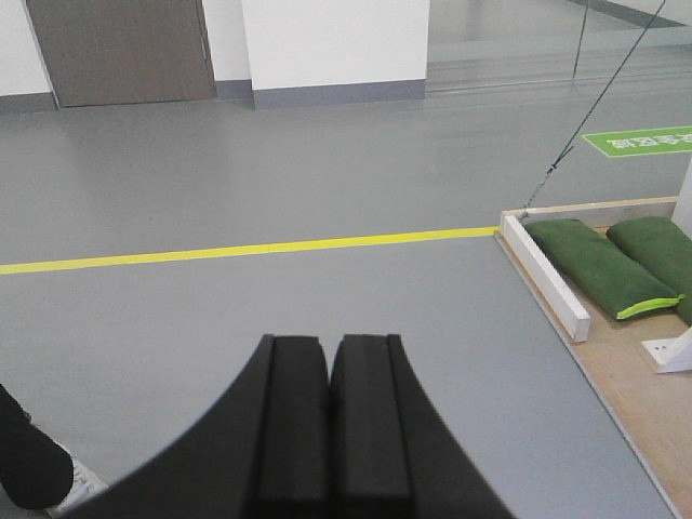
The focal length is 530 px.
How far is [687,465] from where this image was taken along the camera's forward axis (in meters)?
1.033

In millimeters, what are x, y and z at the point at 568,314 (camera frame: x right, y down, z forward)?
(585, 195, 1339)

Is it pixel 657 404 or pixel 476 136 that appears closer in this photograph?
pixel 657 404

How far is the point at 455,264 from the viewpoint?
1.655 meters

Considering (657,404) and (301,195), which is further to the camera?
(301,195)

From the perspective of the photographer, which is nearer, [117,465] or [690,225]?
[117,465]

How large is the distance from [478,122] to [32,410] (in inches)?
86.54

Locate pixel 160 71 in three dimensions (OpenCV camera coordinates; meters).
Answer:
(-0.990, -0.945, 3.109)

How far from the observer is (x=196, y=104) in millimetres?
3128

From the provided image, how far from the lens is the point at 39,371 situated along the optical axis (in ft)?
4.488

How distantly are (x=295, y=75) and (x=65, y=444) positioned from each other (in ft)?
7.279

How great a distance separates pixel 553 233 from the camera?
1608mm

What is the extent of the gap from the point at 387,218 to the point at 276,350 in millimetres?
1799

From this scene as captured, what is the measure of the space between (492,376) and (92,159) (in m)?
2.077

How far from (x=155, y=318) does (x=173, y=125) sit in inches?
62.73

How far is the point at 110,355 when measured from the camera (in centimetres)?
140.1

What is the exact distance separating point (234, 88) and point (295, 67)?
46.1cm

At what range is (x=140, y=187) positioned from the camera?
2.243 metres

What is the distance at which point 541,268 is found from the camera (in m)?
1.470

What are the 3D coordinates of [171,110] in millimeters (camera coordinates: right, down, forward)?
(-914, -710, 3058)

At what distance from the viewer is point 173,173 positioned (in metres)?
2.342

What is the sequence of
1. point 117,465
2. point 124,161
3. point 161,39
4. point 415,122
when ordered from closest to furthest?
point 117,465 → point 124,161 → point 415,122 → point 161,39

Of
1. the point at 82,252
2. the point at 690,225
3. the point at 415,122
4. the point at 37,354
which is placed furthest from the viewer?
the point at 415,122
